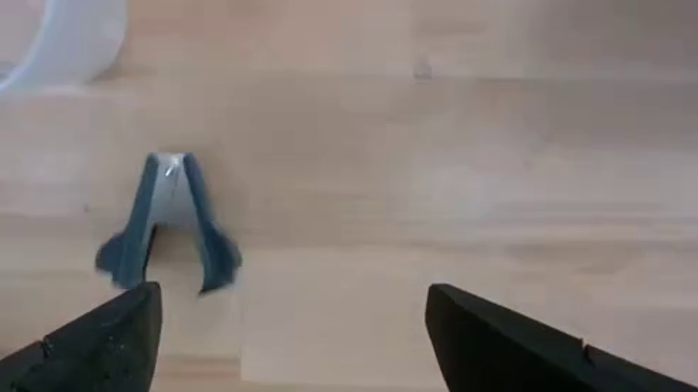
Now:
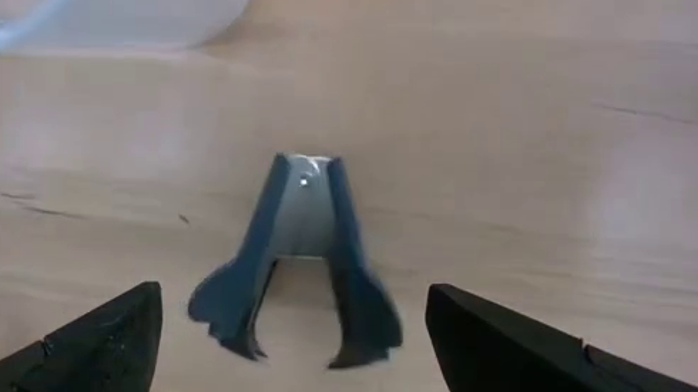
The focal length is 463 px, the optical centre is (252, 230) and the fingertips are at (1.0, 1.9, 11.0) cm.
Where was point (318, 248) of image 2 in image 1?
[182, 215]
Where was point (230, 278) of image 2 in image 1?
[124, 241]
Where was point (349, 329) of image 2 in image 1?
[208, 267]
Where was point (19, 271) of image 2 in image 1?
out of view
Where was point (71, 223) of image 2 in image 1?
out of view
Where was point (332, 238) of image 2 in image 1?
[191, 208]
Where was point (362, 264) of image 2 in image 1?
[213, 222]
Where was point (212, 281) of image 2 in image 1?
[111, 244]
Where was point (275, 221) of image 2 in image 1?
[152, 201]
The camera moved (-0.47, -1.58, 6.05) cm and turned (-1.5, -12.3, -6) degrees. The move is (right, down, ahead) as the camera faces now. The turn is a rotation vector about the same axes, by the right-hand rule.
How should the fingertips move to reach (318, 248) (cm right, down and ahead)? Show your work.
Match in image 1: (182, 215)
Lens distortion: small
Without the rotation = (182, 215) rotated by (1.5, 12.3, 6) degrees = (284, 201)
Parallax in y = 201 − 248 = -47 px
Pixels from centre = 201 − 230 = -29 px
Depth = (focal length × move down − pixels from centre × move ahead) / parallax = (463 × (-1.58) − (-29) × 6.05) / (-47) = (-731.54 − (-175.45)) / (-47) = -556.09 / (-47) = 11.8 cm
Right of the camera = (x − centre x) × depth / focal length = (318 − 252) × 11.8 / 463 = 1.7 cm
Down from the camera = (y − centre y) × depth / focal length = (248 − 230) × 11.8 / 463 = 0.5 cm
Offset = (right, down, depth) − fingertips = (1.7, 0.5, 11.8) − (1.0, 1.9, 11.0) = (0.7, -1.4, 0.8) cm
Between the fingers? maybe
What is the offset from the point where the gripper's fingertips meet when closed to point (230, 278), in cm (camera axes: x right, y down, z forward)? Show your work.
Match in image 1: (124, 241)
Lens distortion: small
Without the rotation = (124, 241) rotated by (1.5, 12.3, 6) degrees = (227, 221)
Parallax in y = 221 − 278 = -57 px
Pixels from centre = 221 − 230 = -9 px
Depth = (focal length × move down − pixels from centre × move ahead) / parallax = (463 × (-1.58) − (-9) × 6.05) / (-57) = (-731.54 − (-54.45)) / (-57) = -677.09 / (-57) = 11.9 cm
Right of the camera = (x − centre x) × depth / focal length = (230 − 252) × 11.9 / 463 = -0.6 cm
Down from the camera = (y − centre y) × depth / focal length = (278 − 230) × 11.9 / 463 = 1.2 cm
Offset = (right, down, depth) − fingertips = (-0.6, 1.2, 11.9) − (1.0, 1.9, 11.0) = (-1.6, -0.7, 0.9) cm
Between the fingers? maybe
